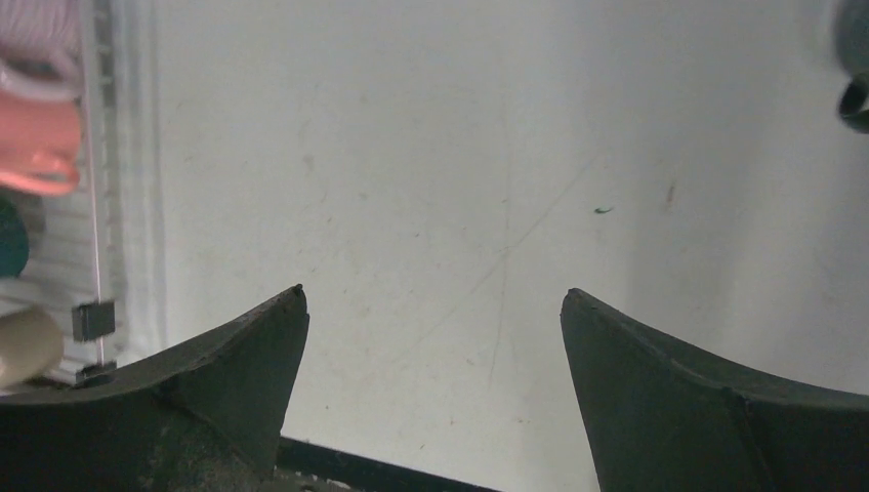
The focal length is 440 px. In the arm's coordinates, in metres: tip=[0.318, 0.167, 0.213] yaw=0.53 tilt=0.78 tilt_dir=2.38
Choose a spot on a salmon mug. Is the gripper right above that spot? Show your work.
Salmon mug: at (40, 125)
Spot straight below the gripper: (504, 229)
Error right in the image ≈ -0.351 m
Error up in the image ≈ 0.081 m
Image right, in the arm's axes = (cos(yaw), sin(yaw)) = (cos(0.53), sin(0.53)) = (0.863, 0.506)
Image up, in the arm's axes = (-sin(yaw), cos(yaw)) = (-0.506, 0.863)
Move = error right · image right + error up · image up = -0.351 · (0.863, 0.506) + 0.081 · (-0.506, 0.863) = (-0.344, -0.108) m
Goal = tip + move = (0.318, 0.167) + (-0.344, -0.108) = (-0.026, 0.059) m
Distance to move = √((-0.344)² + (-0.108)²) = 0.361 m
Lined up (within 0.02 m)? 0.361 ≥ 0.02, so no
